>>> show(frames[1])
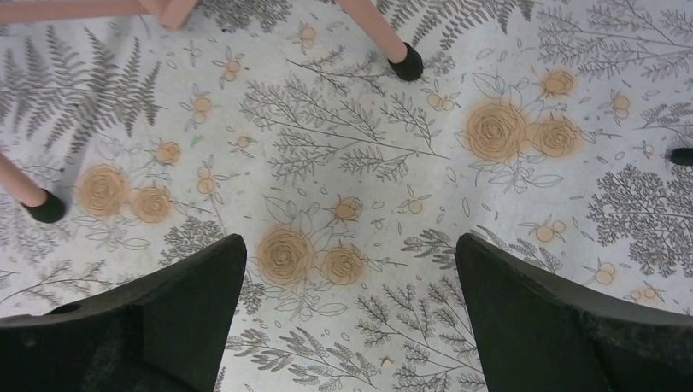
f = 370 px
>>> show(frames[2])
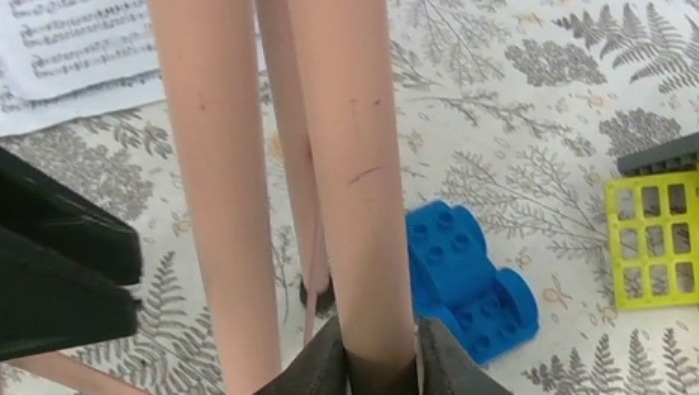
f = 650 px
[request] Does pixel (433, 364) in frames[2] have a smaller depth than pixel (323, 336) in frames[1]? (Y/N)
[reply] Y
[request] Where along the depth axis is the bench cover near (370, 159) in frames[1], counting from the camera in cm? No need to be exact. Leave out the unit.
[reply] 26
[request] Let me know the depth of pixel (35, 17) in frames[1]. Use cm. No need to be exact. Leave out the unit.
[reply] 19
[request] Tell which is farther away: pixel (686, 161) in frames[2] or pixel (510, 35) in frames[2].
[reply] pixel (510, 35) in frames[2]
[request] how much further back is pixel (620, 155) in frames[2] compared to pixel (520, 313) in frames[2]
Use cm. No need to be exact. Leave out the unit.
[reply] 9
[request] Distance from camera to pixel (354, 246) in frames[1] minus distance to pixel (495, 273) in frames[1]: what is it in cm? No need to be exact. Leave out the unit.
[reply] 15
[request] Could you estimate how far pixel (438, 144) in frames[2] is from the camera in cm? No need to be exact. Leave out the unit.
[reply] 43
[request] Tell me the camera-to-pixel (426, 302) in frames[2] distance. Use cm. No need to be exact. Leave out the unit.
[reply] 33
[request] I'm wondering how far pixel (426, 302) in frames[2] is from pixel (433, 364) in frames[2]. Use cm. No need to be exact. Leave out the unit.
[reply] 23
